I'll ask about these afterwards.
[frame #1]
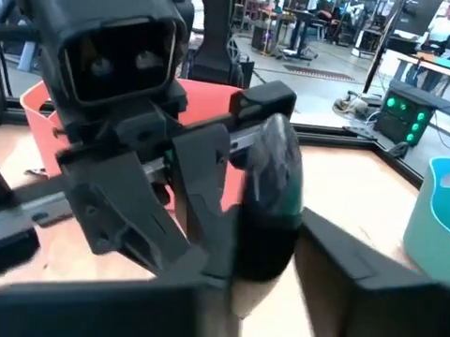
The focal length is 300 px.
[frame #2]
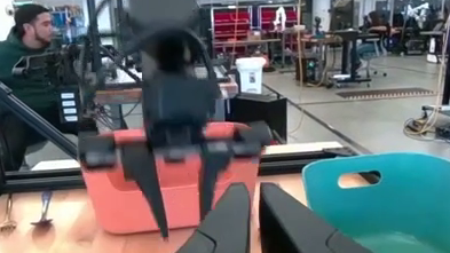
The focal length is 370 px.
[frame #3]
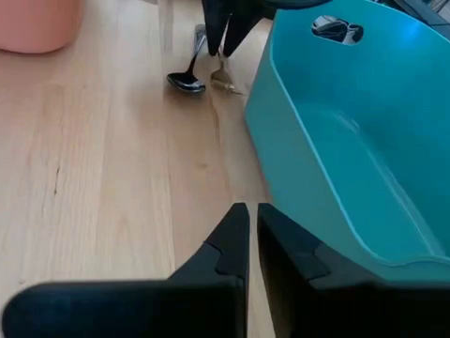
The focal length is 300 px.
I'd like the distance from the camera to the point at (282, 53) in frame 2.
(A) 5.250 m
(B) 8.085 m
A
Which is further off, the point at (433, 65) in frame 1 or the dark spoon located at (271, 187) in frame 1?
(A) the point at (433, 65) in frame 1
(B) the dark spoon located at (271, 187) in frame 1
A
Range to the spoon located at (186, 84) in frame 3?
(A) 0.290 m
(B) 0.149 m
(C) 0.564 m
A
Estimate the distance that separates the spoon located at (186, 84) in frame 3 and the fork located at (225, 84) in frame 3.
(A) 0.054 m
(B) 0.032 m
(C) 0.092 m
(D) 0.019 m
A
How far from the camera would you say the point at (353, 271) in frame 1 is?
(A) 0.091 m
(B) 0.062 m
B
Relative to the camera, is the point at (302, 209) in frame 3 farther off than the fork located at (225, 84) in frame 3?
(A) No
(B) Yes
A
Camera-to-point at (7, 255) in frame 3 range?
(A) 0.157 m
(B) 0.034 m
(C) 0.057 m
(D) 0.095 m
A
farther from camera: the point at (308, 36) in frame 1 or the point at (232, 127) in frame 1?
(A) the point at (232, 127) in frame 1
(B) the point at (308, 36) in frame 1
B
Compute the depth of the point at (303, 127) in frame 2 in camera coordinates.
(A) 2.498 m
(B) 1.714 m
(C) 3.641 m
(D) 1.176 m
C
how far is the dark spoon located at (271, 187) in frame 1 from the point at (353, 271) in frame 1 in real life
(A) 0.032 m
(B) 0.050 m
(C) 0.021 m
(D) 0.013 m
A
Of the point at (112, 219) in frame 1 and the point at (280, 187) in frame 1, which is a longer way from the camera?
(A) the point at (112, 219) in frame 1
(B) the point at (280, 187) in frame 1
A
